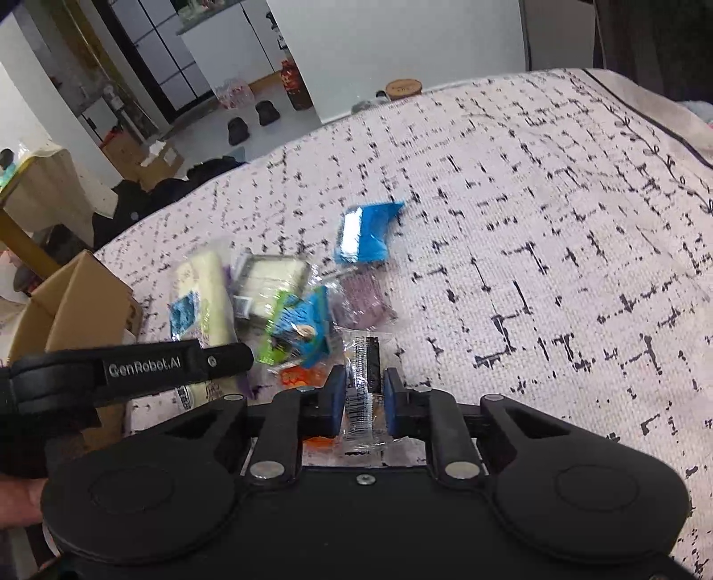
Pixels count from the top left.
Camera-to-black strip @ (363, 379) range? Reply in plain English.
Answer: Roughly 13.2 cm from the viewpoint.
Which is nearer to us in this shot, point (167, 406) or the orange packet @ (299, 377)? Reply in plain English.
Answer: The orange packet @ (299, 377), I think.
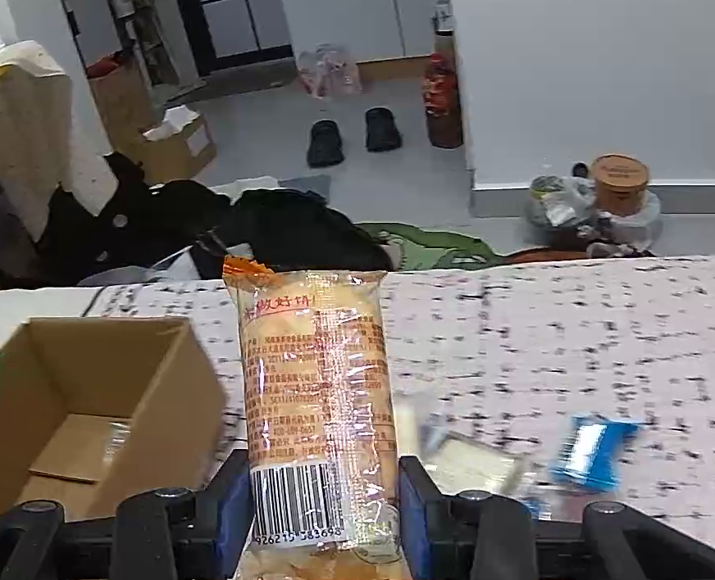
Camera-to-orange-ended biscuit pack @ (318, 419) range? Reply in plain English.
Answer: Roughly 13.6 cm from the viewpoint.
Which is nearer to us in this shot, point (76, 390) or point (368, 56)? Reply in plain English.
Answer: Point (76, 390), I think.
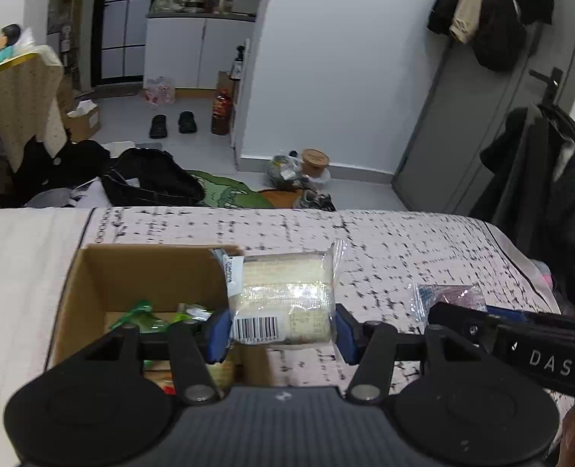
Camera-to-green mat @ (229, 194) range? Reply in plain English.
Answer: Roughly 124.3 cm from the viewpoint.
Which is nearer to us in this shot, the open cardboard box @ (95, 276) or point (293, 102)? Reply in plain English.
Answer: The open cardboard box @ (95, 276), I think.
